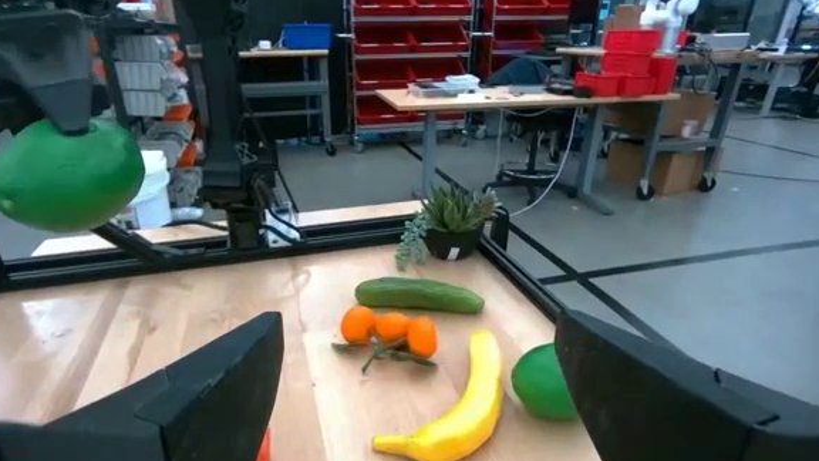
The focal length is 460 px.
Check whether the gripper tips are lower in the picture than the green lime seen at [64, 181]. Yes.
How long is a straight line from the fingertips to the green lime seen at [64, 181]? Roughly 23.4 centimetres.
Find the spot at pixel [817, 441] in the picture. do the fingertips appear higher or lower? Higher.
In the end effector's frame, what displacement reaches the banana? 4.9 centimetres to the right; 22.3 centimetres down; 20.2 centimetres forward.
